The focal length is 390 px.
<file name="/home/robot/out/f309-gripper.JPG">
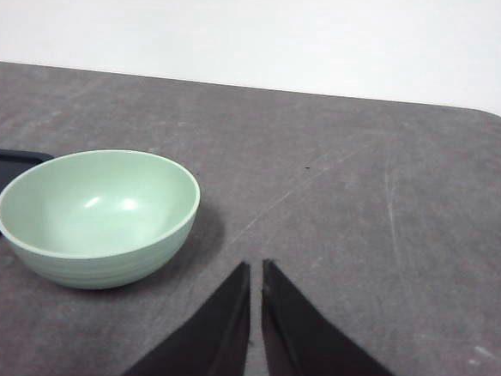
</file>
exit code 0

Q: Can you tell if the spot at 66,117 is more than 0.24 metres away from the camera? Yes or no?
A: yes
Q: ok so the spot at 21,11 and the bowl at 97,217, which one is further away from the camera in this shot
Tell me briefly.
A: The spot at 21,11, by depth.
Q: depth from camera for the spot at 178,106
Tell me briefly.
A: Approximately 0.594 metres.
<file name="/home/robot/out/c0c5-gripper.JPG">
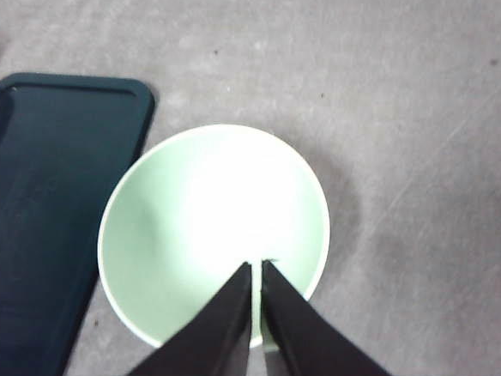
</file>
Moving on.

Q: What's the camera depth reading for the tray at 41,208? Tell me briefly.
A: 0.308 metres or so.
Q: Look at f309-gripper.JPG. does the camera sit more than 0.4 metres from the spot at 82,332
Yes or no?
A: no
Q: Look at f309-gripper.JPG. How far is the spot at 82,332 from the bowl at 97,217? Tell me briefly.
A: approx 0.124 metres
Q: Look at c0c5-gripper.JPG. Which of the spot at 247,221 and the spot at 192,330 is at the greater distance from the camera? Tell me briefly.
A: The spot at 247,221 sits farther back.
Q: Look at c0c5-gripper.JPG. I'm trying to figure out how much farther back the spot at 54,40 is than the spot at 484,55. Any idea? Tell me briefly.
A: Close to 0.087 metres.
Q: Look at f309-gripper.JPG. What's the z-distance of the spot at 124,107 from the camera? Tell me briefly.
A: Around 0.571 metres.
